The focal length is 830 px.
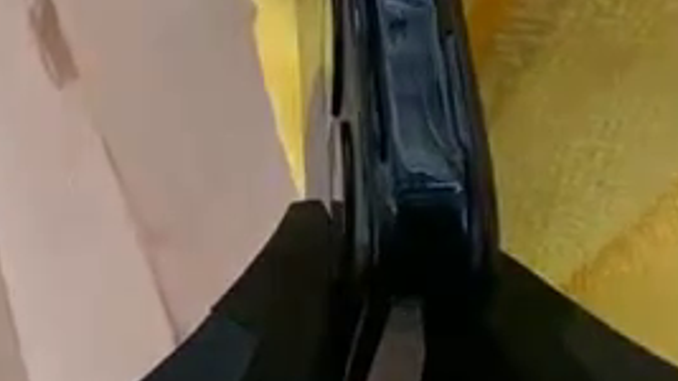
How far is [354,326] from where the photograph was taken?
0.079m

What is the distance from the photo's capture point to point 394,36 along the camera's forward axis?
77 mm

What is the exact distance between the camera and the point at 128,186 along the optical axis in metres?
0.212

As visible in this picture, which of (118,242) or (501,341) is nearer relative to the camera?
(501,341)

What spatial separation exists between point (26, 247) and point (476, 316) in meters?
0.177

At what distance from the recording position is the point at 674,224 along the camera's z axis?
139mm

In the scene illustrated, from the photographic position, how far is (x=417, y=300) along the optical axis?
0.247ft

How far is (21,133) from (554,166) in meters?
0.166

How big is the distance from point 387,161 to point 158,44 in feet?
0.531

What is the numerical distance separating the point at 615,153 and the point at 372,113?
0.071 m

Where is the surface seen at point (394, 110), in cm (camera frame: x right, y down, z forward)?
(0.5, -0.7, 7.4)

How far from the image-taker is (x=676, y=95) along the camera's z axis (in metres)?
0.133

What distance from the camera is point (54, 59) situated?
0.240 metres

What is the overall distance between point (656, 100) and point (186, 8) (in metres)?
0.131

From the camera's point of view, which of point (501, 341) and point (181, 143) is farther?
point (181, 143)

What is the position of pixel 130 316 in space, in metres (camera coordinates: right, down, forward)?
(-0.050, 0.030, 0.200)

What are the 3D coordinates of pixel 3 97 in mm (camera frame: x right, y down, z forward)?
(-103, -28, 247)

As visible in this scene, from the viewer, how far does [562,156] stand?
0.433 feet

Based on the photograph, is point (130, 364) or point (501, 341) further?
point (130, 364)

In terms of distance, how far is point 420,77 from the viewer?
0.075 meters
